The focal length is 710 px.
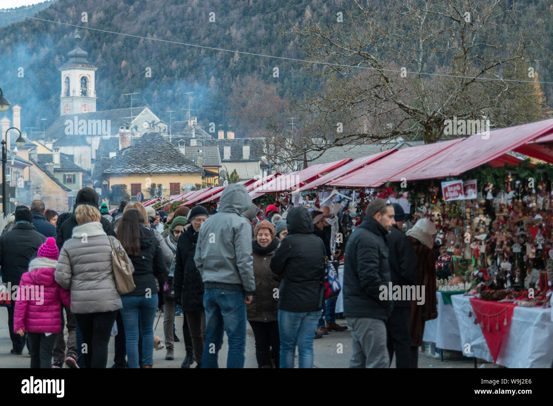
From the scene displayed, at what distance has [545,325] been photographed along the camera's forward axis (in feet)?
21.4

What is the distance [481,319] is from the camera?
735cm

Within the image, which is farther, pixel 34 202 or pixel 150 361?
pixel 34 202

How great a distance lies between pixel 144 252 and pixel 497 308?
11.8ft

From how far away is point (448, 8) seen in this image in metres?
19.8

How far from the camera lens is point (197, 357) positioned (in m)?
7.65

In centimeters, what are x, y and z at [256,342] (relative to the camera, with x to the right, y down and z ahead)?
(-21, 145, 732)

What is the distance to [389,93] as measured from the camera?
65.5 feet

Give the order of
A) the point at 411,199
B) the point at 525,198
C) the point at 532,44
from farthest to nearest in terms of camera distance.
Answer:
1. the point at 532,44
2. the point at 411,199
3. the point at 525,198

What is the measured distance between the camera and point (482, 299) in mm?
7480

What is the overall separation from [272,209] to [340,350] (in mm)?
3211

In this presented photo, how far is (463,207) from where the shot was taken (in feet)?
27.5

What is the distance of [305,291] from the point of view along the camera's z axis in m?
6.39

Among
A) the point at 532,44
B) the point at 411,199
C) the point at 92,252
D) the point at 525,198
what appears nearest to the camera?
the point at 92,252

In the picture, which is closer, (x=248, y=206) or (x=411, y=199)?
(x=248, y=206)

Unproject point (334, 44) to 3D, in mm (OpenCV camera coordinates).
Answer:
(1606, -4426, 19688)

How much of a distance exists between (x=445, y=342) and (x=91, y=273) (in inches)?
164

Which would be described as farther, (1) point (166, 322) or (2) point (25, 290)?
(1) point (166, 322)

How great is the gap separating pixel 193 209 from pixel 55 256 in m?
1.62

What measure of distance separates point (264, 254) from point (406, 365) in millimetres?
1747

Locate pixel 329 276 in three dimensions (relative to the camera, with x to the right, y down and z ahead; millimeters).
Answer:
(542, 745, 7172)

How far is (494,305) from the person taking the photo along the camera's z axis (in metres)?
7.21

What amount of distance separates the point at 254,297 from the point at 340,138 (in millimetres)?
12795
